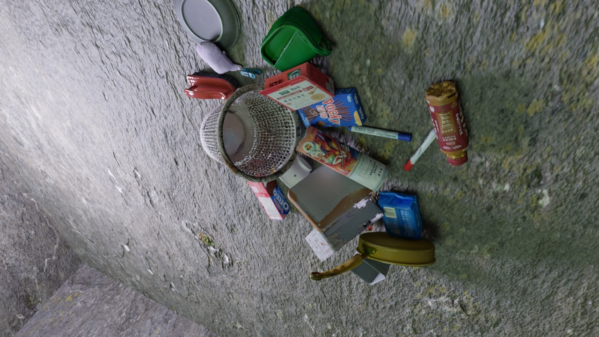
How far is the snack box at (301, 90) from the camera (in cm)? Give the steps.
Opposite edges: (270, 98), (328, 76)
True size across the line of sight ~ 13.0 cm
Size in pixels = sqrt((328 - 270)**2 + (98 - 76)**2) = 62 px
Focal length ~ 430 px
Depth = focal length * true size / size in pixels = 430 * 13.0 / 62 = 90.2 cm
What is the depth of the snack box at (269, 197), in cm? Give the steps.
Opposite edges: (258, 182), (282, 220)
True size across the line of sight ~ 13.4 cm
Size in pixels = sqrt((282 - 258)**2 + (220 - 182)**2) = 45 px
Depth = focal length * true size / size in pixels = 430 * 13.4 / 45 = 128.0 cm
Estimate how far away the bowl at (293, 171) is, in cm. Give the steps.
Opposite edges: (306, 161), (285, 184)
True size across the line of sight ~ 8.5 cm
Size in pixels = sqrt((306 - 285)**2 + (184 - 161)**2) = 31 px
Depth = focal length * true size / size in pixels = 430 * 8.5 / 31 = 117.9 cm
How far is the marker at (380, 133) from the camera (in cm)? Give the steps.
Opposite edges: (348, 127), (411, 138)
True size across the line of sight ~ 14.2 cm
Size in pixels = sqrt((411 - 348)**2 + (138 - 127)**2) = 64 px
Depth = focal length * true size / size in pixels = 430 * 14.2 / 64 = 95.4 cm
